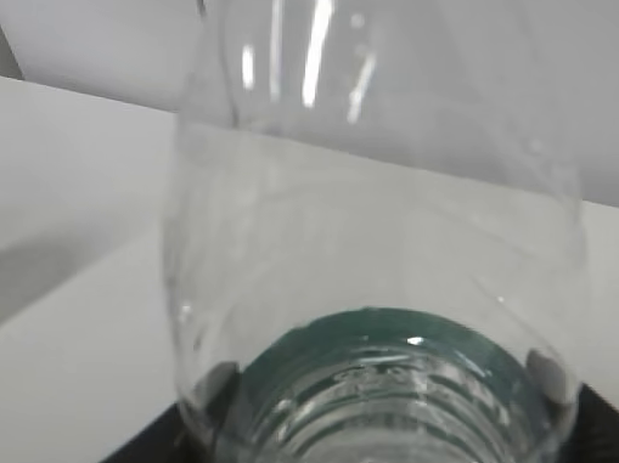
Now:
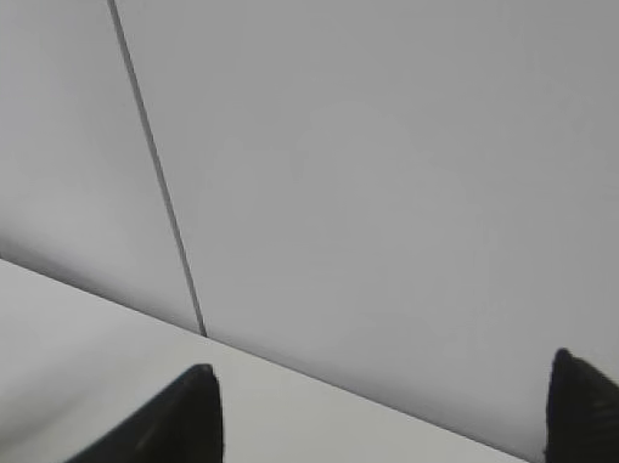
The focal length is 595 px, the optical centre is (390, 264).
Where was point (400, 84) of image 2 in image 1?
out of view
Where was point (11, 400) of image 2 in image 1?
[11, 189]
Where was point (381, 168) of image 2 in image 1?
out of view
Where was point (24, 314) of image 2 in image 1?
[38, 125]
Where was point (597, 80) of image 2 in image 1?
out of view
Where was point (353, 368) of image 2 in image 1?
[403, 150]
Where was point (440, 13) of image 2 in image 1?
out of view
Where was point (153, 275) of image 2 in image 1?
[173, 69]
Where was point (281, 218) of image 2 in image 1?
out of view
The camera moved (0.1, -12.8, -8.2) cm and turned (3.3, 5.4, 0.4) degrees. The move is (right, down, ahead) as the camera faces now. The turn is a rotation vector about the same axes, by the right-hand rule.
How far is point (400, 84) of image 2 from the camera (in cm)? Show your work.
Match in image 1: out of view, so can't triangulate
Depth ≈ 30.7 cm
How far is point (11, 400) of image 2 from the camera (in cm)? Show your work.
Match in image 1: (11, 189)
Lens distortion: small
Corrected for the turn = (11, 189) rotated by (-3.3, -5.4, -0.4) degrees = (-71, 223)
Shift in y = 223 - 400 = -177 px
Pixels from centre = 223 - 264 = -41 px
Depth = (focal length * move down - pixels from centre * move ahead) / shift = (595 * (-12.8) - (-41) * (-8.2)) / (-177) = (-7616 - 336.2) / (-177) = -7952.2 / (-177) = 44.9 cm
